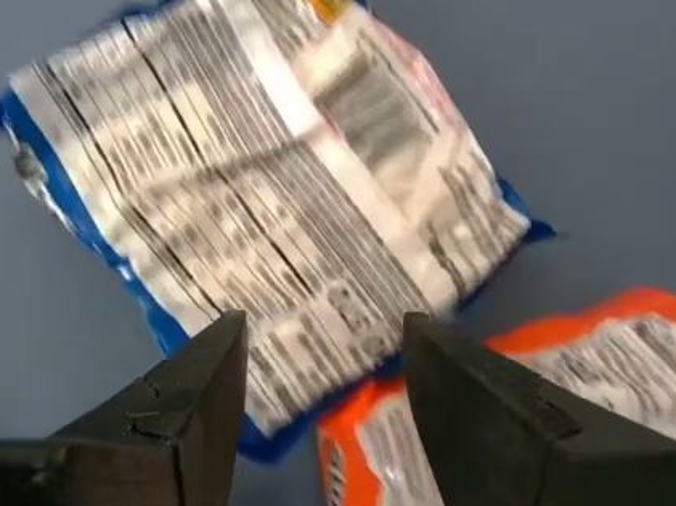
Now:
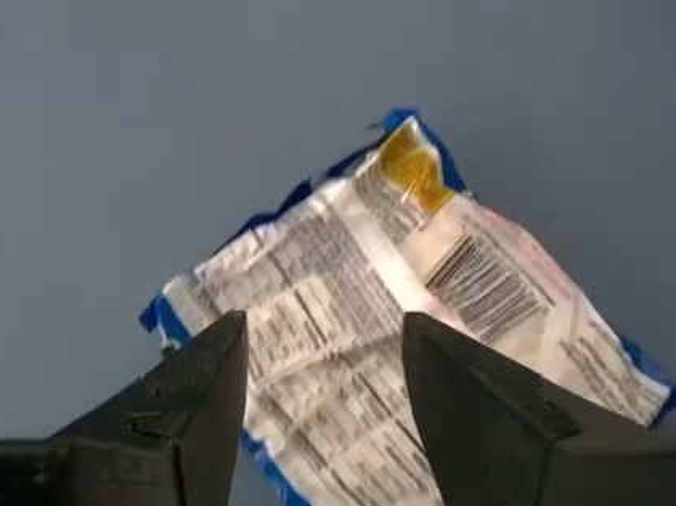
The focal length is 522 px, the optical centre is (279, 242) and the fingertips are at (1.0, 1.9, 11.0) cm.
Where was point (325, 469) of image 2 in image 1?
[192, 285]
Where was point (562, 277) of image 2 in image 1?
[450, 106]
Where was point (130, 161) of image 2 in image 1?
out of view
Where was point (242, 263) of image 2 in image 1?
[111, 62]
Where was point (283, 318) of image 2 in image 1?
[155, 129]
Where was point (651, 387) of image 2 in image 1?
[513, 218]
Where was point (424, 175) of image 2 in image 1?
out of view
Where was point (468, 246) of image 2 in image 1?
[360, 65]
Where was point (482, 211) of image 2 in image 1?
[379, 28]
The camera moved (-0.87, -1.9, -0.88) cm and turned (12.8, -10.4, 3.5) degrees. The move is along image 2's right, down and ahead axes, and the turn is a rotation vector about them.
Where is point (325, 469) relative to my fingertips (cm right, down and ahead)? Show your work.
In image 1: (192, 285)
Lens distortion: small
Without the rotation = (192, 285) rotated by (-12.8, 10.4, -3.5) degrees = (293, 408)
Parallax in y = 408 − 469 = -61 px
Pixels from centre = 408 − 242 = 166 px
Depth = (focal length × move down − pixels from centre × move ahead) ÷ parallax = (522 × (-1.9) − 166 × (-0.88)) ÷ (-61) = (-991.8 − (-146.08)) ÷ (-61) = -845.72 ÷ (-61) = 13.9 cm
Right of the camera = (x − centre x) × depth ÷ focal length = (325 − 279) × 13.9 ÷ 522 = 1.2 cm
Down from the camera = (y − centre y) × depth ÷ focal length = (469 − 242) × 13.9 ÷ 522 = 6.0 cm
From the fingertips = (right, down, depth) − fingertips = (1.2, 6.0, 13.9) − (1.0, 1.9, 11.0) = (0.2, 4.1, 2.9) cm
Between the fingers? no
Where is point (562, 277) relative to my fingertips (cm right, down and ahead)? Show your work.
In image 1: (450, 106)
Lens distortion: small
Without the rotation = (450, 106) rotated by (-12.8, 10.4, -3.5) degrees = (549, 207)
Parallax in y = 207 − 277 = -70 px
Pixels from centre = 207 − 242 = -35 px
Depth = (focal length × move down − pixels from centre × move ahead) ÷ parallax = (522 × (-1.9) − (-35) × (-0.88)) ÷ (-70) = (-991.8 − 30.8) ÷ (-70) = -1022.6 ÷ (-70) = 14.6 cm
Right of the camera = (x − centre x) × depth ÷ focal length = (562 − 279) × 14.6 ÷ 522 = 7.9 cm
Down from the camera = (y − centre y) × depth ÷ focal length = (277 − 242) × 14.6 ÷ 522 = 1.0 cm
From the fingertips = (right, down, depth) − fingertips = (7.9, 1.0, 14.6) − (1.0, 1.9, 11.0) = (6.9, -0.9, 3.6) cm
Between the fingers? no
